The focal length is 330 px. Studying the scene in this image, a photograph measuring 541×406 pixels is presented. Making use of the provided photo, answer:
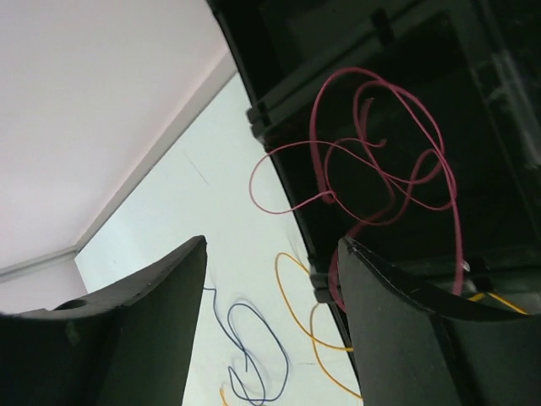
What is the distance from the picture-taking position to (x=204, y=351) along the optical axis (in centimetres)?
52.6

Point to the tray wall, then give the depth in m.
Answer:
(262,118), 0.219 m

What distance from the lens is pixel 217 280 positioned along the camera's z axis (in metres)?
0.450

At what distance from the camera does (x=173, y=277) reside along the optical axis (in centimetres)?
10.2

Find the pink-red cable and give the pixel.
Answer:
(380, 161)

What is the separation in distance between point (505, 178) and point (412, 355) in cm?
17.8

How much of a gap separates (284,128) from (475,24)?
124 mm

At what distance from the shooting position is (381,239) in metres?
0.267

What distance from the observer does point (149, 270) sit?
104 mm

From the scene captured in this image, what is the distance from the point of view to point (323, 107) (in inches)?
8.36

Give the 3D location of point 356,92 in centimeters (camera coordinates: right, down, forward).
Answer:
(5.2, -7.1, 20.8)

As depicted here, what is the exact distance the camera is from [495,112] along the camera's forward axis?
0.131 metres

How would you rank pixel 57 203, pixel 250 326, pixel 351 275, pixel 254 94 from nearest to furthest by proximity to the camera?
1. pixel 351 275
2. pixel 254 94
3. pixel 250 326
4. pixel 57 203

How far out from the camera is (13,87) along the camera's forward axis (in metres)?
0.267

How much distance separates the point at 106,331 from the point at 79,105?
333mm

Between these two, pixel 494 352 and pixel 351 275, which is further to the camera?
pixel 351 275

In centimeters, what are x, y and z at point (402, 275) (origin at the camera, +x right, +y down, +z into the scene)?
(3.8, 2.1, 9.8)

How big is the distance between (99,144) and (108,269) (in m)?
0.414

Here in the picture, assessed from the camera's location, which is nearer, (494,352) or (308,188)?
(494,352)
